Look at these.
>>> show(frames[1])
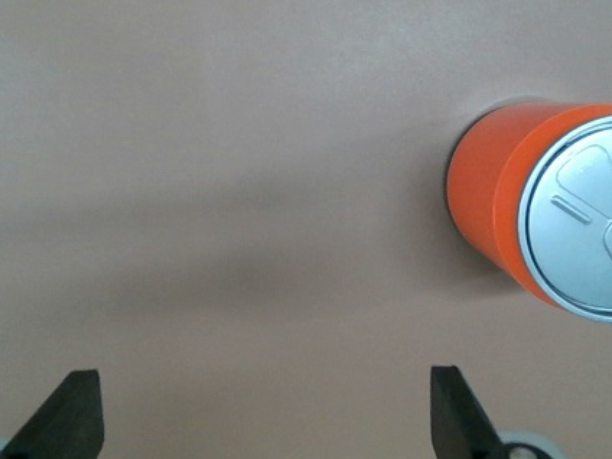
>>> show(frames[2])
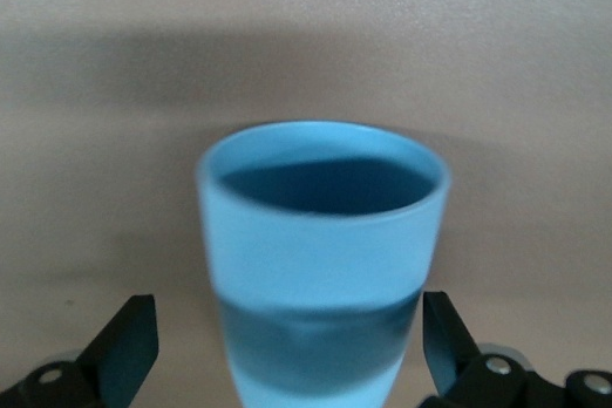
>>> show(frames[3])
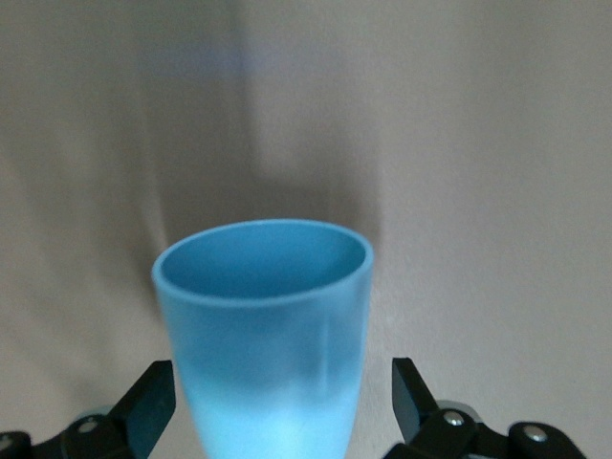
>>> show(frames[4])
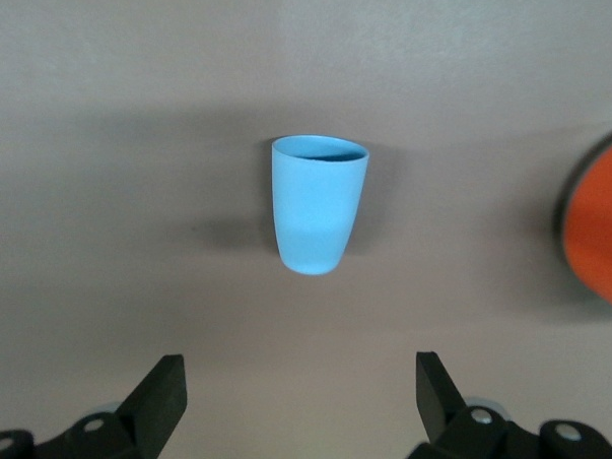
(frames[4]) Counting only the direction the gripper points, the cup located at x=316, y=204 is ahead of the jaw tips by 14.0 cm.
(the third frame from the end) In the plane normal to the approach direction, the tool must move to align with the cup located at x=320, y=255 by 1.0 cm right and 3.2 cm up.
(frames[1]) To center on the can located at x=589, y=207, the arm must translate right.
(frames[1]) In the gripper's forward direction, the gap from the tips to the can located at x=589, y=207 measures 26.5 cm.
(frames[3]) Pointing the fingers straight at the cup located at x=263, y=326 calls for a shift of 0.3 cm left and 3.7 cm up.
